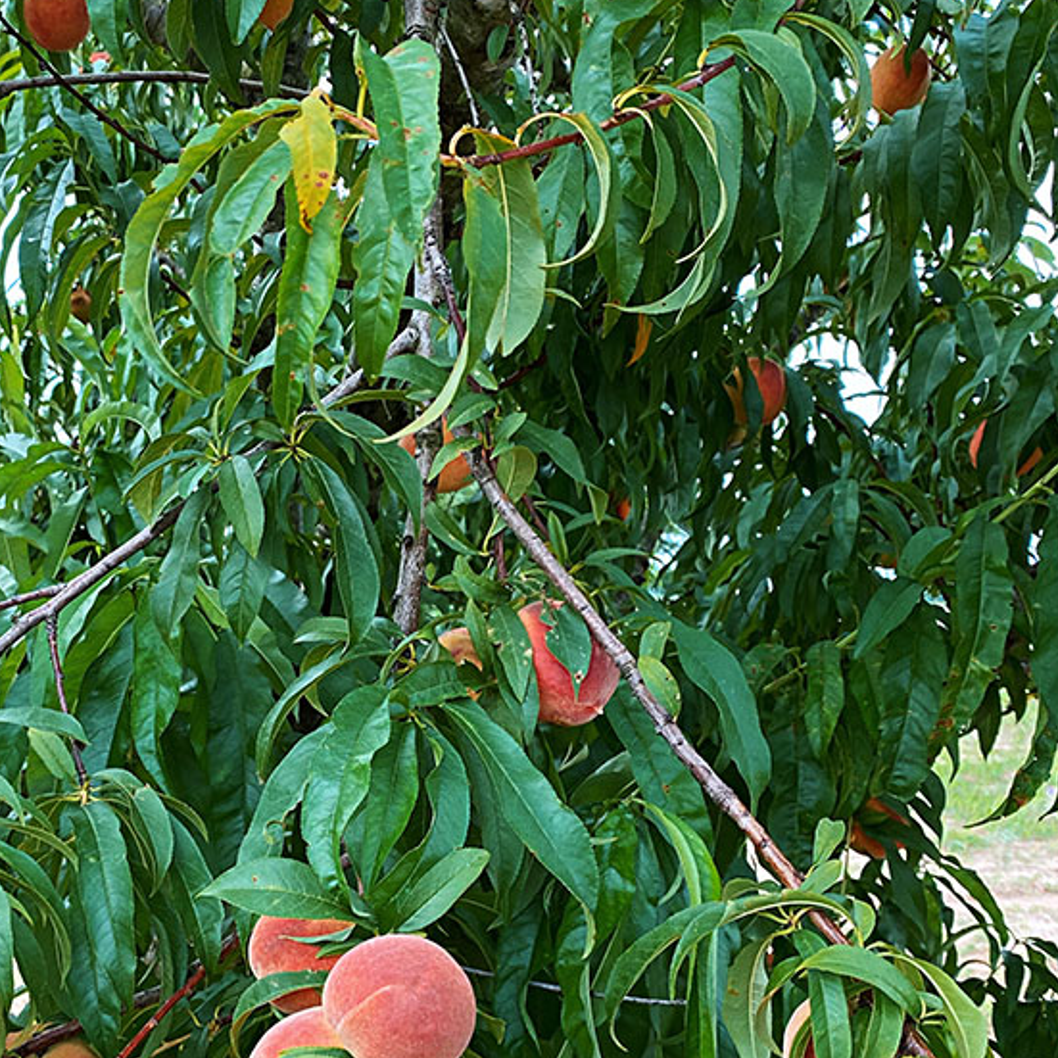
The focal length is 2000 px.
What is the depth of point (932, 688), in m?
1.40
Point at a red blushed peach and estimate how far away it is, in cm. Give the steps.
Pixel: (400, 1007)
Edge pixels: (338, 959), (463, 1051)
Apparent size = sqrt((463 - 338)^2 + (1051 - 959)^2) = 155 px
Real size: about 7.5 cm
Depth = focal length * real size / apparent size = 2000 * 7.5 / 155 = 96.8 cm
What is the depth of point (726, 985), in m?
0.96
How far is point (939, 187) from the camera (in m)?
1.40
